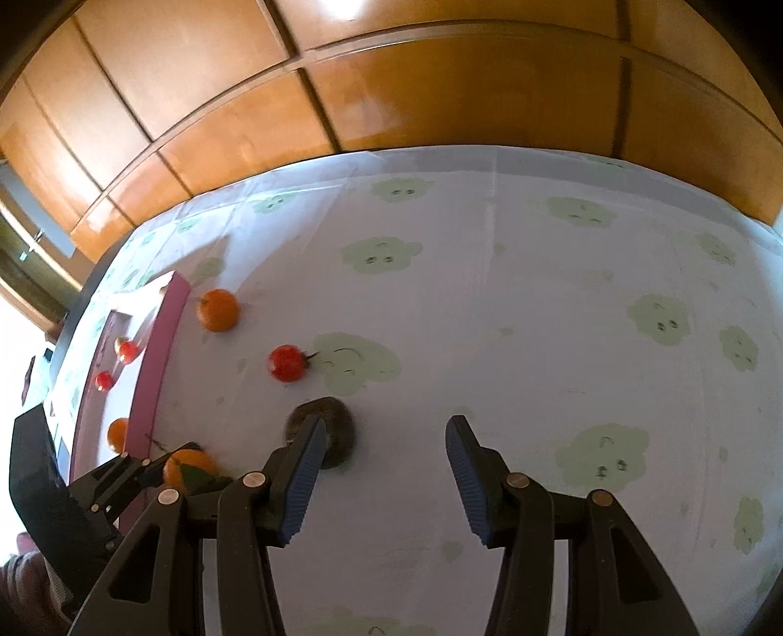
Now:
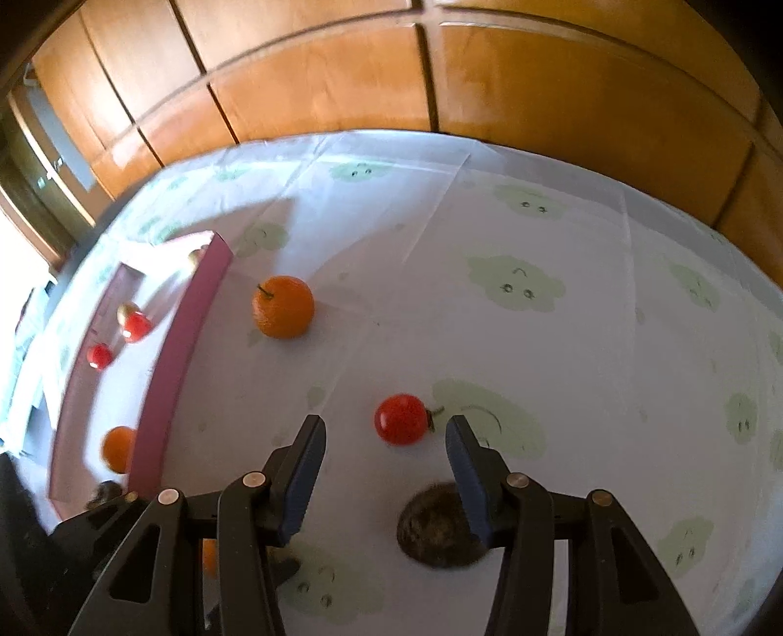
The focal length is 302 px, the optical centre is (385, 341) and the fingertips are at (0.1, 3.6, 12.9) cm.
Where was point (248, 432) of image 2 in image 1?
[203, 399]
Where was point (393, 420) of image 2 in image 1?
[278, 363]
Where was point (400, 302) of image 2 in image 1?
[293, 290]
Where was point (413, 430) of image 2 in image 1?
[293, 369]
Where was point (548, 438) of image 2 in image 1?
[402, 363]
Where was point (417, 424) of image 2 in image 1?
[295, 364]
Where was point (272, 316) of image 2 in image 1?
[208, 316]
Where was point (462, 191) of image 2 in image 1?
[345, 197]
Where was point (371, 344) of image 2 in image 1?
[274, 323]
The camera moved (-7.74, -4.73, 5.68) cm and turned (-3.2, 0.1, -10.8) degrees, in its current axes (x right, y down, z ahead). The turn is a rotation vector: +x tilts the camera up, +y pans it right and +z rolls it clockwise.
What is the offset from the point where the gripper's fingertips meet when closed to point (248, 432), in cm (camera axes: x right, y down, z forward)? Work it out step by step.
Same point in image 1: (203, 399)
Lens distortion: large, but it mostly cancels out here
Corrected for the turn = (203, 399) rotated by (3.2, -0.1, 10.8) degrees = (197, 347)
Shift in y = 347 - 432 = -85 px
Pixels from centre = 347 - 341 = 6 px
Depth = (focal length · move down - pixels from centre · move ahead) / shift = (302 · (-4.73) - 6 · 5.68) / (-85) = (-1428.46 - 34.08) / (-85) = -1462.54 / (-85) = 17.2 cm
Right of the camera ≈ -8.7 cm
Down from the camera ≈ 5.8 cm
Offset = (right, down, depth) - fingertips = (-8.7, 5.8, 17.2) - (0.1, 3.6, 12.9) = (-8.8, 2.2, 4.3) cm
Between the fingers? no
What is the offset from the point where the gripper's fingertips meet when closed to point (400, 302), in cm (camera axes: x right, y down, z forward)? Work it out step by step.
Same point in image 1: (293, 290)
Lens distortion: small
Corrected for the turn = (293, 290) rotated by (3.2, -0.1, 10.8) degrees = (304, 256)
Shift in x = 304 - 400 = -96 px
Pixels from centre = 304 - 385 = -81 px
Depth = (focal length · move right - pixels from centre · move ahead) / shift = (302 · (-7.74) - (-81) · 5.68) / (-96) = (-2337.48 - (-460.08)) / (-96) = -1877.4 / (-96) = 19.6 cm
Right of the camera = (x - centre x) · depth / focal length = (400 - 385) · 19.6 / 302 = 1.0 cm
Down from the camera = (y - centre y) · depth / focal length = (302 - 341) · 19.6 / 302 = -2.5 cm
Offset = (right, down, depth) - fingertips = (1.0, -2.5, 19.6) - (0.1, 3.6, 12.9) = (0.9, -6.1, 6.7) cm
Between the fingers? no
